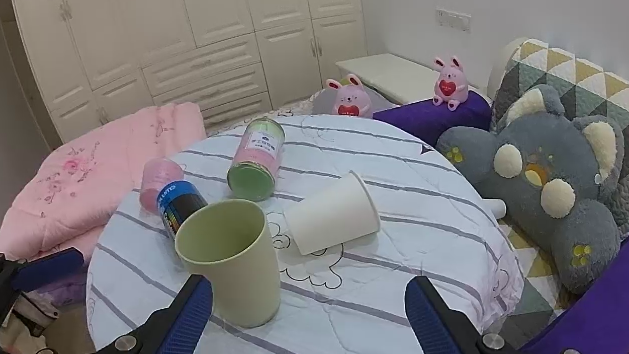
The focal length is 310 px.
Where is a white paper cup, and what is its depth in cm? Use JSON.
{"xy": [342, 212], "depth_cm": 29.6}
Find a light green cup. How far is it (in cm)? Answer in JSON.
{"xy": [225, 244], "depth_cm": 27.9}
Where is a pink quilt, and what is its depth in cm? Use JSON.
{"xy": [65, 208], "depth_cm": 79.1}
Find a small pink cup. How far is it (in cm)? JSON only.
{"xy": [160, 171], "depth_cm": 43.1}
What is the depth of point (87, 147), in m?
1.18
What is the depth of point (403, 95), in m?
1.23
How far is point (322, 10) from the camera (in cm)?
183.6
